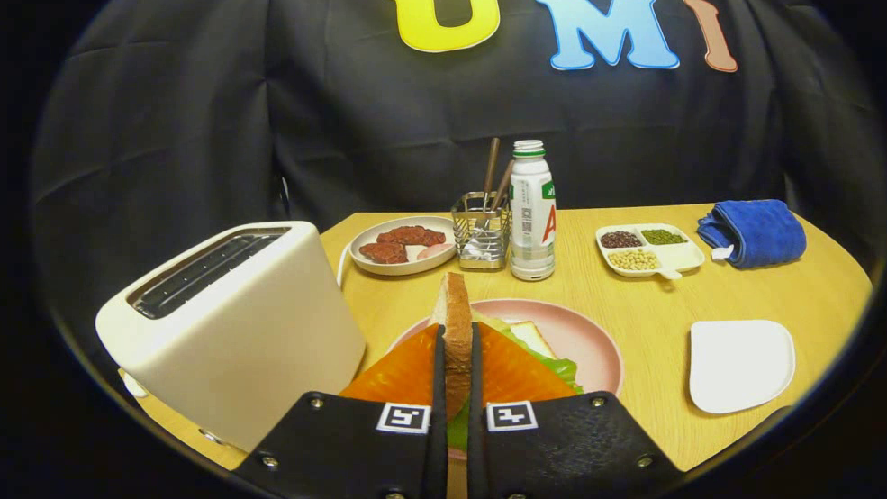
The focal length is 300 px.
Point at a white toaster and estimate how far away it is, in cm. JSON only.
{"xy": [239, 315], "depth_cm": 12.1}
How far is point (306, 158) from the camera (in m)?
0.829
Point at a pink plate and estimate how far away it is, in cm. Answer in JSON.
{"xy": [593, 342], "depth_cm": 23.9}
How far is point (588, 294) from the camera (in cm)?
33.7
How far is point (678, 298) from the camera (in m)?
0.280
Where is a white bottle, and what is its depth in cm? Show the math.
Location: (532, 211)
Edge pixels: (511, 210), (556, 210)
Size in the image = 556 - 511 = 45 px
True size ≈ 5.7 cm
Distance from the camera = focal length · true size / size in the image = 300 · 5.7 / 45 = 38.0 cm
